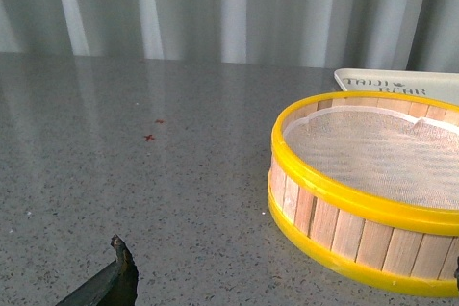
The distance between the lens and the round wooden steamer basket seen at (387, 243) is 24.2 cm.
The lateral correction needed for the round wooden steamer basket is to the right.
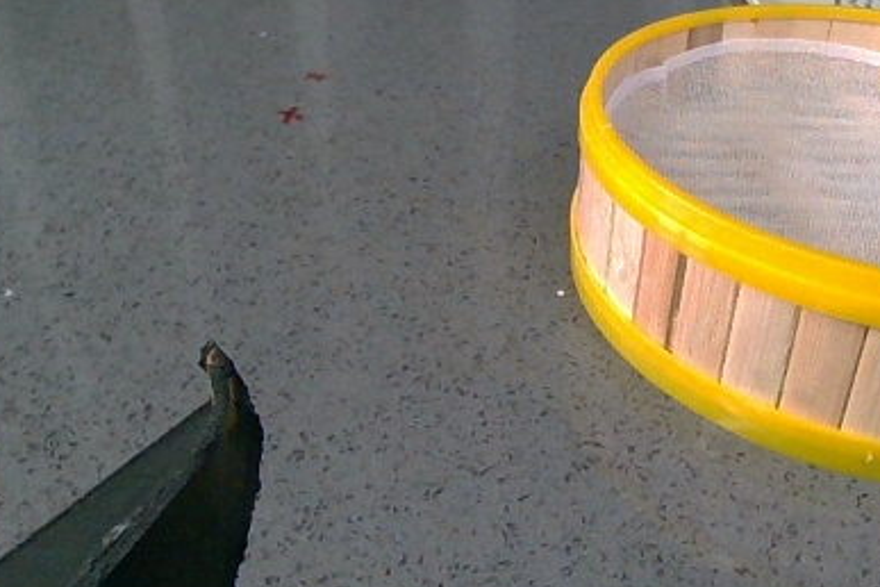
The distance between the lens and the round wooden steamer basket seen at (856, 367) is 24.2 cm.
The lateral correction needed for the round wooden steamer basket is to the right.
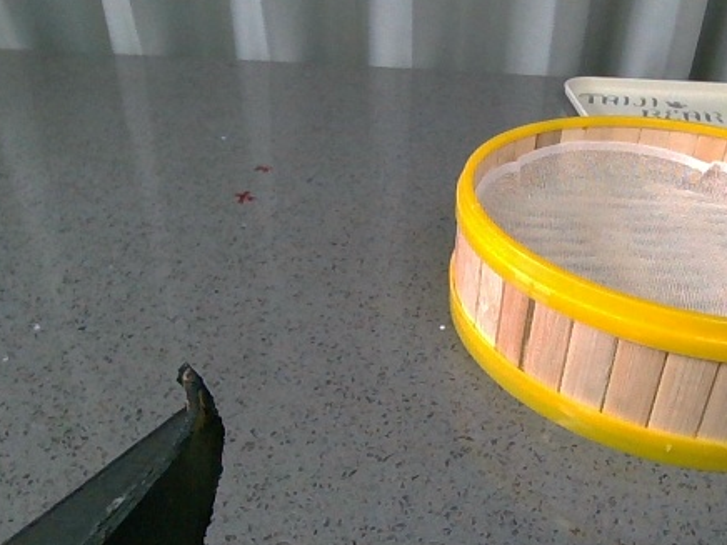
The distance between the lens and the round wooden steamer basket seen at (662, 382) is 24.2 cm.
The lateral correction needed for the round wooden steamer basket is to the right.
